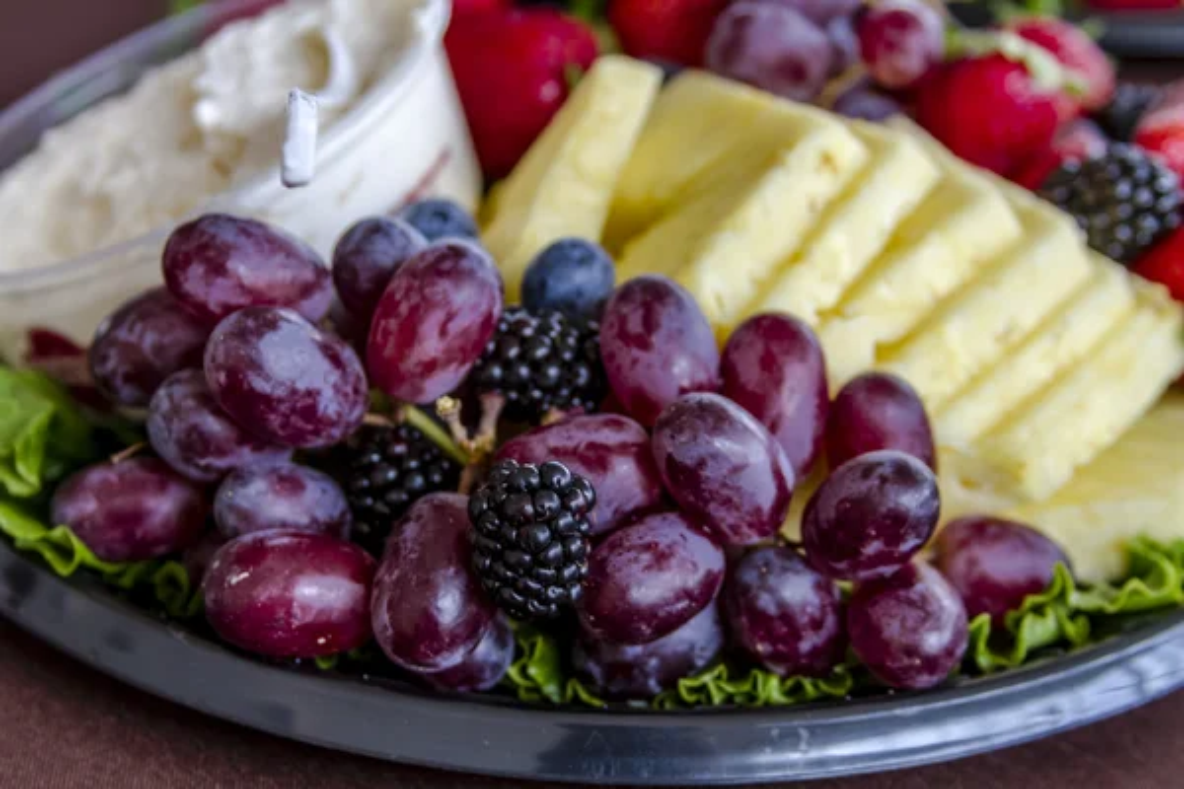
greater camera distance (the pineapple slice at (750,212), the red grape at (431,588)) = The pineapple slice
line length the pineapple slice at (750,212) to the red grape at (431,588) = 0.101 m
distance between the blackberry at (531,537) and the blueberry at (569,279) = 0.072 m
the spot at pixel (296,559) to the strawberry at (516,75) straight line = 0.159 m
